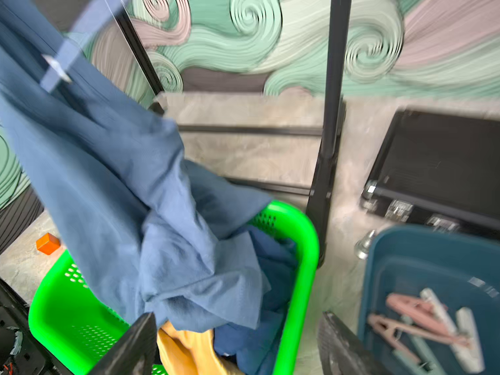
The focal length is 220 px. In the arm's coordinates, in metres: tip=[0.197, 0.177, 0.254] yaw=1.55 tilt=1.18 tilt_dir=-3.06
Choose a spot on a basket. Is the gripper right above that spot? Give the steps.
Basket: pixel (309, 258)
Spot straight below the gripper: (272, 366)
Gap right in the picture ≈ 0.054 m
Gap up in the picture ≈ 0.097 m
Picture right, in the arm's axes = (cos(yaw), sin(yaw)) = (cos(1.55), sin(1.55)) = (0.021, 1.000)
Picture up, in the arm's axes = (-sin(yaw), cos(yaw)) = (-1.000, 0.021)
Move = gap right × picture right + gap up × picture up = 0.054 × (0.021, 1.000) + 0.097 × (-1.000, 0.021) = (-0.096, 0.056) m
Target = tip + move = (0.197, 0.177) + (-0.096, 0.056) = (0.101, 0.233) m
Distance to move = √((-0.096)² + 0.056²) = 0.111 m
Lined up (within 0.02 m)? 0.111 ≥ 0.02, so no
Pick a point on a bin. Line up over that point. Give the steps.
Bin: pixel (396, 240)
Spot straight below the gripper: (272, 366)
Gap right in the picture ≈ 0.174 m
Gap up in the picture ≈ 0.130 m
Picture right, in the arm's axes = (cos(yaw), sin(yaw)) = (cos(1.55), sin(1.55)) = (0.021, 1.000)
Picture up, in the arm's axes = (-sin(yaw), cos(yaw)) = (-1.000, 0.021)
Move = gap right × picture right + gap up × picture up = 0.174 × (0.021, 1.000) + 0.130 × (-1.000, 0.021) = (-0.126, 0.177) m
Target = tip + move = (0.197, 0.177) + (-0.126, 0.177) = (0.071, 0.354) m
Distance to move = √((-0.126)² + 0.177²) = 0.217 m
Lined up before the move (within 0.02 m)? 0.217 ≥ 0.02, so no
